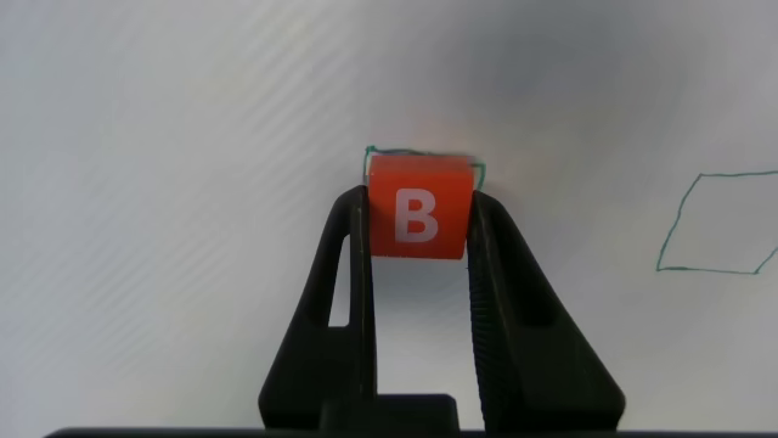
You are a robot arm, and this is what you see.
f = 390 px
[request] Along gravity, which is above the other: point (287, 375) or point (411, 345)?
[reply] point (287, 375)
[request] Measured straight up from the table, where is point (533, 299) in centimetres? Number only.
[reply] 5.6
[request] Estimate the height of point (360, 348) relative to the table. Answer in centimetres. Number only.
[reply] 7.0
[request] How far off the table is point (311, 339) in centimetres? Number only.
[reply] 6.9
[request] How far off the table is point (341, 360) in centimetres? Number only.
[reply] 7.3
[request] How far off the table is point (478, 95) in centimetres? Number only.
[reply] 0.0
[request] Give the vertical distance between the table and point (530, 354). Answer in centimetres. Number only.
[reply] 7.2
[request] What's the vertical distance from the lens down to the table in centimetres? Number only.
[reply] 12.4
